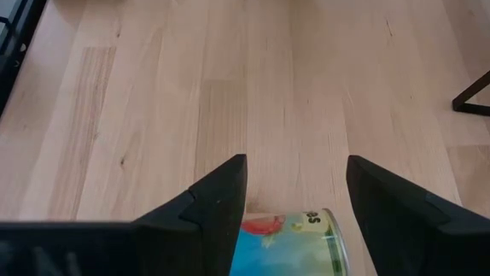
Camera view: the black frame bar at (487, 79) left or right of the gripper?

My answer: right.

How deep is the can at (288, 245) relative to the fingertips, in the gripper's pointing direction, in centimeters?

Around 3.4cm forward.

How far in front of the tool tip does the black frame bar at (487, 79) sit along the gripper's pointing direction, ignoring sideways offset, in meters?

It's 0.137m.

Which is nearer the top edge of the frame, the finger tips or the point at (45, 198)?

The finger tips are nearer the top of the frame than the point at (45, 198).

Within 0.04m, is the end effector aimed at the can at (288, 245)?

Nope

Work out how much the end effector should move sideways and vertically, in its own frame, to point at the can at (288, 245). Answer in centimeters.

It's 0.1cm left and 7.2cm down in the gripper's frame.

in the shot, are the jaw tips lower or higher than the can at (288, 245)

In the shot, the jaw tips appear higher than the can at (288, 245).

